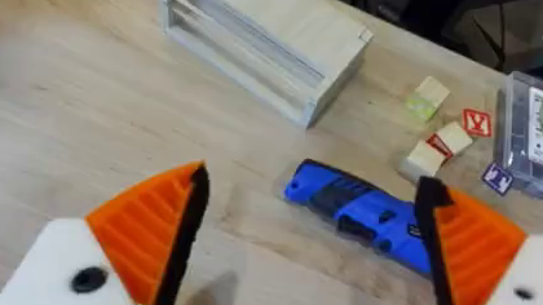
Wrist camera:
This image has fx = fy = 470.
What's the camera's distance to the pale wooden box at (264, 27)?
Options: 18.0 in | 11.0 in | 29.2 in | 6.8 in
18.0 in

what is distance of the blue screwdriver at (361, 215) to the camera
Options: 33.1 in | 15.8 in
15.8 in

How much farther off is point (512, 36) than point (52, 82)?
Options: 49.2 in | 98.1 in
49.2 in

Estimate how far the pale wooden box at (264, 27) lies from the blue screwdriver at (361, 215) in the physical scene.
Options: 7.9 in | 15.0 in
7.9 in

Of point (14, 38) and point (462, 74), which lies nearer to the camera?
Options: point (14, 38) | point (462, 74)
point (14, 38)

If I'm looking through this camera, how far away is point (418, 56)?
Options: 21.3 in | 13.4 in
21.3 in

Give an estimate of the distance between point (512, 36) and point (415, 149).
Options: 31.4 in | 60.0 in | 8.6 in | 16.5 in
60.0 in

